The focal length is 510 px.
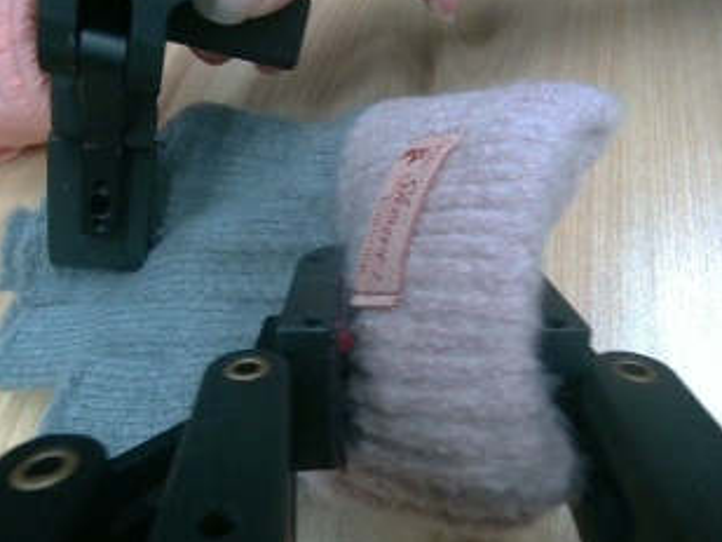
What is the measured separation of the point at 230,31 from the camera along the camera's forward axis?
11.4cm

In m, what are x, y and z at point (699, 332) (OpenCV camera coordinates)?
(0.075, 0.014, 0.112)

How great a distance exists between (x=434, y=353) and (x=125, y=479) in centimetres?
4.4

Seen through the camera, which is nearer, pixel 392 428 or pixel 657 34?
pixel 392 428

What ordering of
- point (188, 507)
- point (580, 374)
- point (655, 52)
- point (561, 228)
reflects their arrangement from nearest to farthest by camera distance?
point (188, 507), point (580, 374), point (561, 228), point (655, 52)

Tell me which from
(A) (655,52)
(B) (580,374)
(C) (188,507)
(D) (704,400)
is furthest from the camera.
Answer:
(A) (655,52)

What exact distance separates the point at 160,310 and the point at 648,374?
9.8 centimetres

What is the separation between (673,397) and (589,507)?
0.059ft

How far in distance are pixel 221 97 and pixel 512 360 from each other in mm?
161

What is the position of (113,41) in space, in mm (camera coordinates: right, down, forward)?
(-42, -39, 87)

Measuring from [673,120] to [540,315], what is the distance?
0.328 ft

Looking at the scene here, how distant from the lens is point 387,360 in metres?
0.080

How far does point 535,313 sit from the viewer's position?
7.5cm

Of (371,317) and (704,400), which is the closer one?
(371,317)

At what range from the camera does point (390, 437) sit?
0.078 m

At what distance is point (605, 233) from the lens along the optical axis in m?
0.129

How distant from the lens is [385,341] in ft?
0.265

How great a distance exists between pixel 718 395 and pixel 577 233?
0.157 ft

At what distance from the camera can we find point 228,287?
0.386 ft

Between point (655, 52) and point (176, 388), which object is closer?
point (176, 388)

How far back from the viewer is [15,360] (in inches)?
4.83

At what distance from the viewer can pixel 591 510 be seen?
0.217ft

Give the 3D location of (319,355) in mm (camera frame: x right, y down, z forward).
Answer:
(-6, 12, 74)
